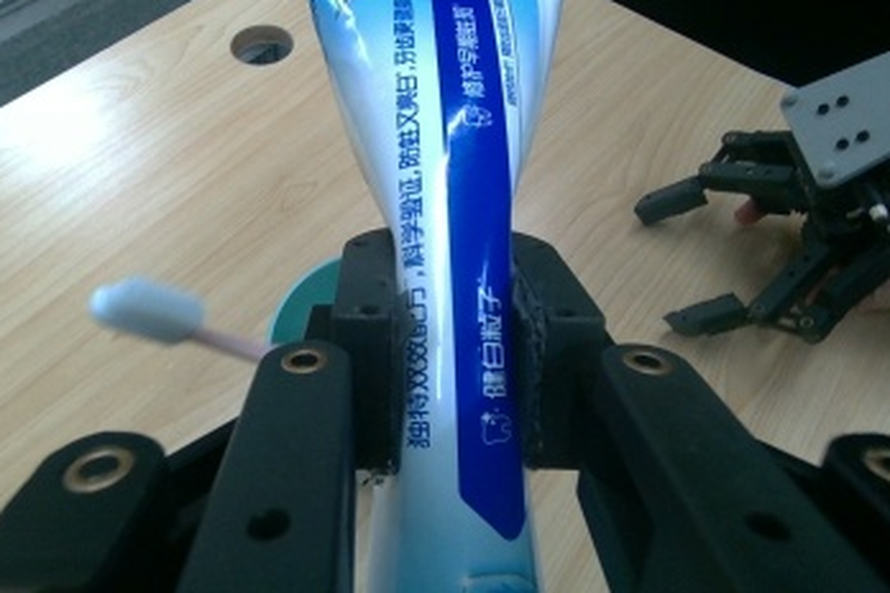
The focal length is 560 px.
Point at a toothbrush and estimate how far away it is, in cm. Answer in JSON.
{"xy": [154, 315], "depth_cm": 15.0}
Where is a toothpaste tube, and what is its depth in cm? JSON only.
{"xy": [448, 236], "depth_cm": 9.5}
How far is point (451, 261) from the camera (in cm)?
9.4
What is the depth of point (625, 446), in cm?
6.7
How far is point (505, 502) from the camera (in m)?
0.09
